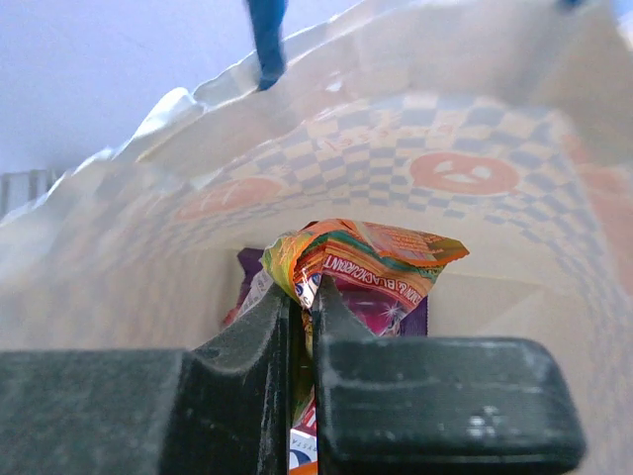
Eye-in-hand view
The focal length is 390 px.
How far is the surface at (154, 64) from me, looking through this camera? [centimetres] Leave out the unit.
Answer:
46.1
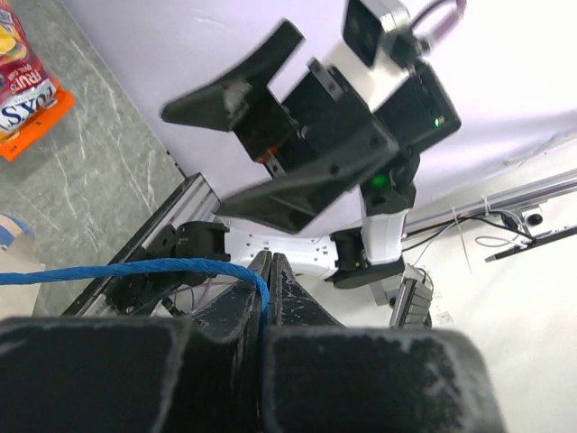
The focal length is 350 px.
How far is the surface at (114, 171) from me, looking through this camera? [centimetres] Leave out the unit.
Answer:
58.8
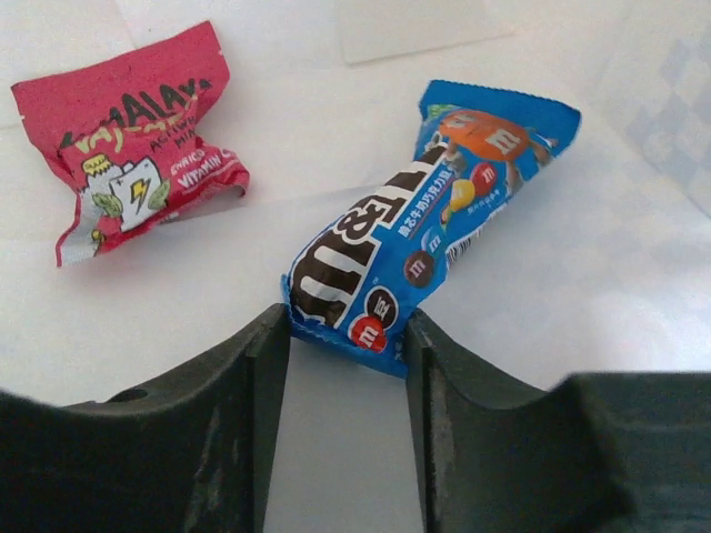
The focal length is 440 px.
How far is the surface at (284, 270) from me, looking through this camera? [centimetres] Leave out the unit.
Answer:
16.9
